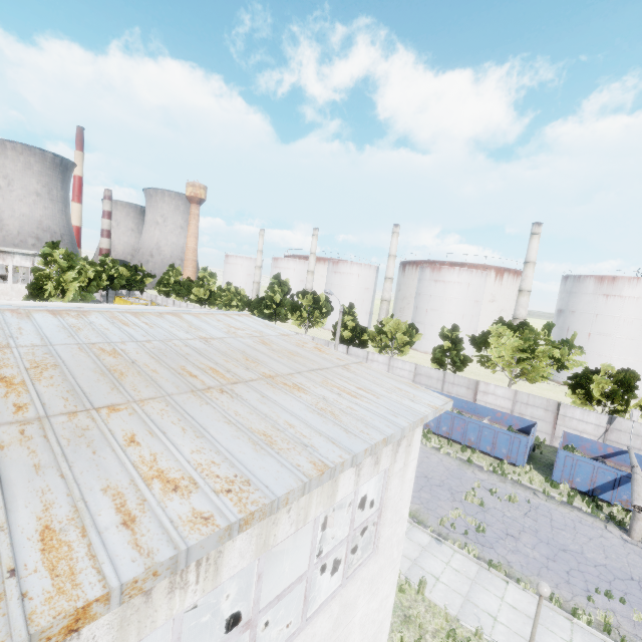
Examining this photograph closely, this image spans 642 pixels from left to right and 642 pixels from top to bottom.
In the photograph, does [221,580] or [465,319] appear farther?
[465,319]

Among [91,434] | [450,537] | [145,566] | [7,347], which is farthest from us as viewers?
[450,537]

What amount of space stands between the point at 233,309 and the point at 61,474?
56165 mm

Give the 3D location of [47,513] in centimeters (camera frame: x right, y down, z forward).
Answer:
(-235, 165, 275)

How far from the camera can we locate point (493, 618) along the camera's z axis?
1097 centimetres

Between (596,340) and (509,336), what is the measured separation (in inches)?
1105

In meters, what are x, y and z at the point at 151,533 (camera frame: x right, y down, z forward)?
(-1.46, 1.83, 2.77)

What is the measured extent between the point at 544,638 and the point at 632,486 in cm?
1152

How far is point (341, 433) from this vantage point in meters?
5.11

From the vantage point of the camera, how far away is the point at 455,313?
60844mm

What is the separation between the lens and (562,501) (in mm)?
18516

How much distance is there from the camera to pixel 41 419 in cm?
394

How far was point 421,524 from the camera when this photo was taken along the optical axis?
49.7 feet

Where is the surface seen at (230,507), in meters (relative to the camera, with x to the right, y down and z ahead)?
(-0.91, 1.87, 3.22)

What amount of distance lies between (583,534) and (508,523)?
369 cm

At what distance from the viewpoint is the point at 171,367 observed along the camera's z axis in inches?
246

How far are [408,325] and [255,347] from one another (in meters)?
32.9

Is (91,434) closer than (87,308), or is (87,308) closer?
(91,434)

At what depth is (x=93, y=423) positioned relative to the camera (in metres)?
4.07

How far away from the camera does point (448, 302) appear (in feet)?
200

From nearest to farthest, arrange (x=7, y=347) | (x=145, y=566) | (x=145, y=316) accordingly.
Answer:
(x=145, y=566) < (x=7, y=347) < (x=145, y=316)

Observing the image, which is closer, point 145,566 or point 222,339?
point 145,566

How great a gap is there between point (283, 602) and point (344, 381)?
6.19 metres
